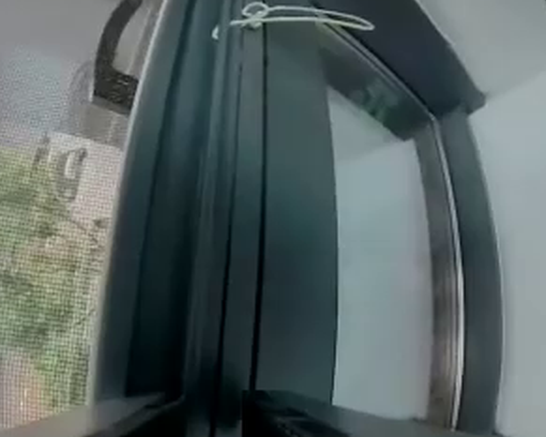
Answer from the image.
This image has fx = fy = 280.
deeper object, the point at (x=428, y=120) vs the point at (x=449, y=364) = The point at (x=428, y=120).
the point at (x=443, y=74) z-depth = 58.5 centimetres.
closer one (the point at (x=432, y=104), the point at (x=473, y=332)) = The point at (x=473, y=332).
the point at (x=449, y=366) depth value = 52.6 centimetres.
